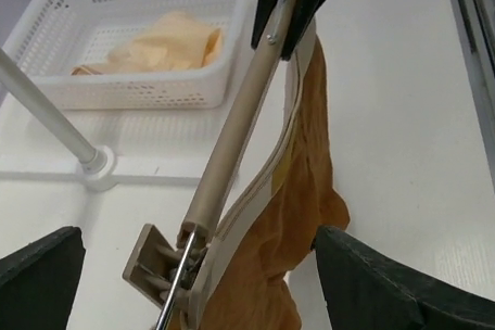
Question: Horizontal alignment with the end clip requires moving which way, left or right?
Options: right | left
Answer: left

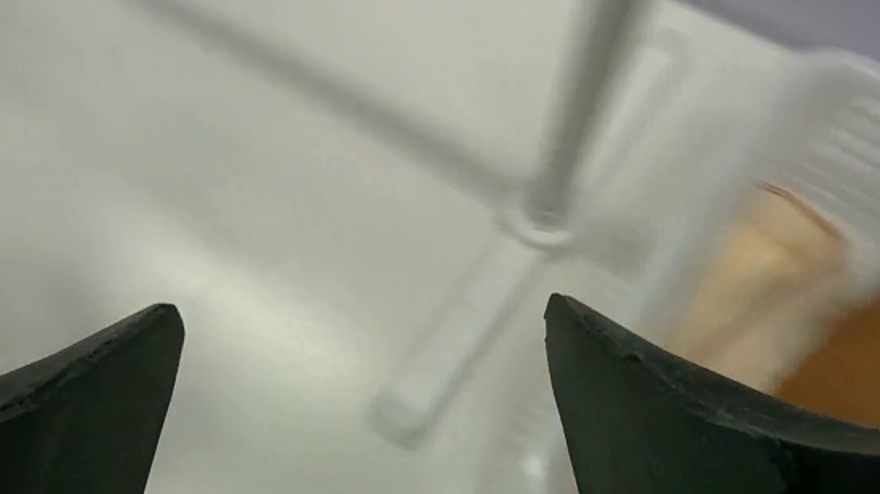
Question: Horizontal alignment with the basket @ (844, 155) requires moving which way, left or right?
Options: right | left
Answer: right

